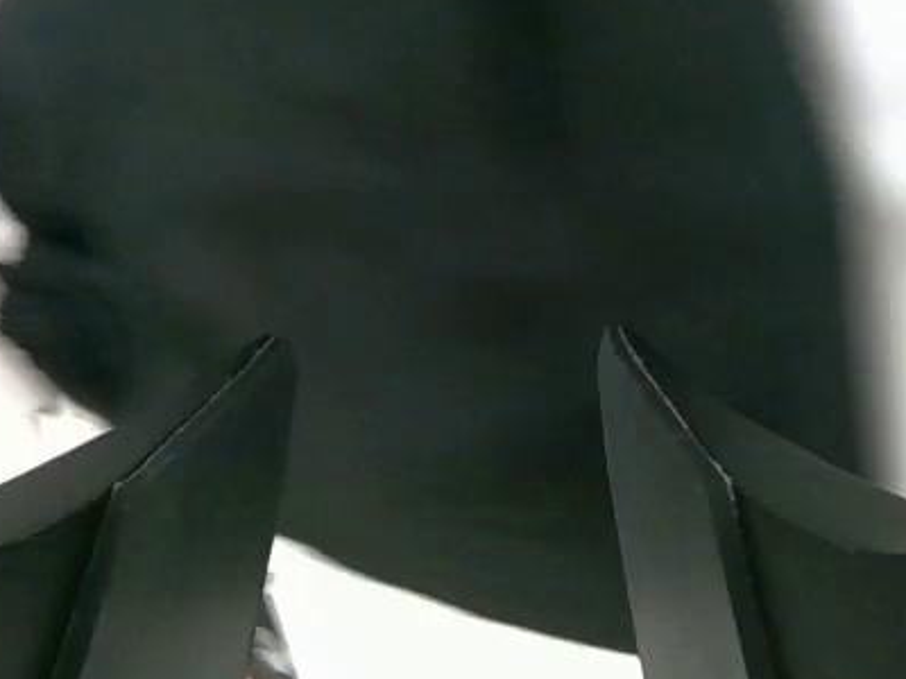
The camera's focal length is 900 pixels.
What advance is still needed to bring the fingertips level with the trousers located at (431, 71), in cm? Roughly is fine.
8 centimetres
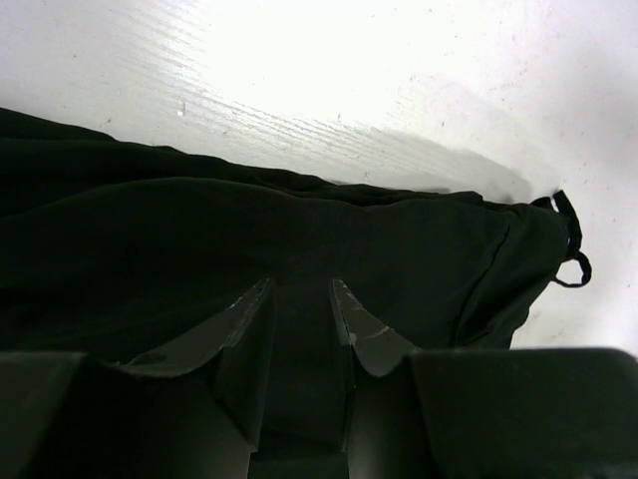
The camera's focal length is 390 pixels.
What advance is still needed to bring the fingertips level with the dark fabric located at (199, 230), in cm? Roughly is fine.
3 centimetres
